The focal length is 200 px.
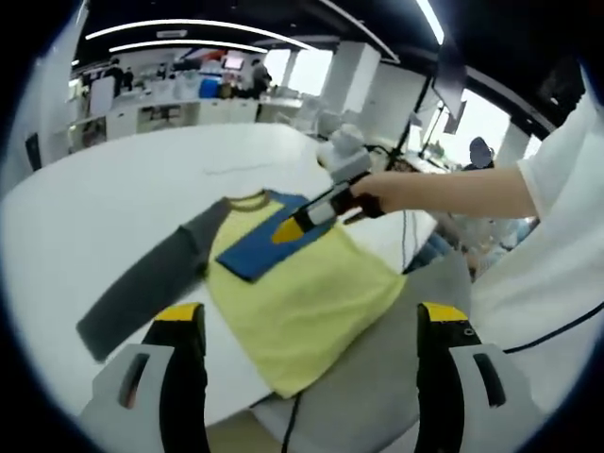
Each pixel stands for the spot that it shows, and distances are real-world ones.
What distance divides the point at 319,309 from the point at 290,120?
2.360 m

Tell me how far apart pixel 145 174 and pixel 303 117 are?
7.912 ft

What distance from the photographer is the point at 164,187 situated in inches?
17.59

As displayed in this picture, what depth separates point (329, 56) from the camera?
412.6 cm

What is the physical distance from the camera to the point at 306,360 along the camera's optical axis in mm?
241

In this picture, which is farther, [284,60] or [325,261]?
[284,60]

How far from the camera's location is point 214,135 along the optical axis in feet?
2.761

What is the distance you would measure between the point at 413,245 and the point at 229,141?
2.820 feet

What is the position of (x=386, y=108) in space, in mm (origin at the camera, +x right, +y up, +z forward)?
(1944, 2881, 4263)

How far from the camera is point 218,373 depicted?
0.189 meters

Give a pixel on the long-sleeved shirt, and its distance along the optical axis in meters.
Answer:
[311,293], 0.344 meters

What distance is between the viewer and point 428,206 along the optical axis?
0.848ft

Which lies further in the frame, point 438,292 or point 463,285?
point 438,292

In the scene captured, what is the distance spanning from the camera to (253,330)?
0.844 feet

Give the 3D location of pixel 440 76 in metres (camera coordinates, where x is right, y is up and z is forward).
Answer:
(0.536, 0.595, 0.530)

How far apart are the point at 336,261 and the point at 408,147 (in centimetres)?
96.8

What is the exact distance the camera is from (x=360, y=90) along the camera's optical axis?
3792 millimetres

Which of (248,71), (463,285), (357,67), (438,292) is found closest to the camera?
(463,285)
